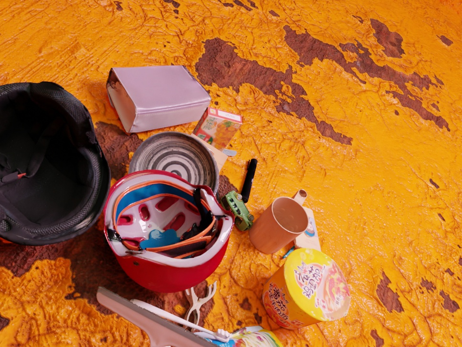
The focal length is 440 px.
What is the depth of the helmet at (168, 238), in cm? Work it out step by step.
Opposite edges: (103, 228), (232, 228)
Actual size across the line of sight ≈ 22.8 cm
Apparent size = 232 - 103 = 129 px
Depth = focal length × actual size / apparent size = 440 × 22.8 / 129 = 77.8 cm
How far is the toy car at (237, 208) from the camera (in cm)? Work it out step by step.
Opposite edges: (227, 193), (249, 228)
Actual size across the line of sight ≈ 8.9 cm
Apparent size = √((249 - 227)² + (228 - 193)²) = 41 px
Depth = focal length × actual size / apparent size = 440 × 8.9 / 41 = 95.5 cm
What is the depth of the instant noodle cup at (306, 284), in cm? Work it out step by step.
Opposite edges: (262, 294), (350, 294)
Actual size across the line of sight ≈ 16.6 cm
Apparent size = 350 - 262 = 88 px
Depth = focal length × actual size / apparent size = 440 × 16.6 / 88 = 83.0 cm
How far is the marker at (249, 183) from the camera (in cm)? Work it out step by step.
Opposite edges: (254, 158), (243, 202)
Actual size across the line of sight ≈ 10.4 cm
Apparent size = √((254 - 243)² + (202 - 158)²) = 45 px
Depth = focal length × actual size / apparent size = 440 × 10.4 / 45 = 101.7 cm
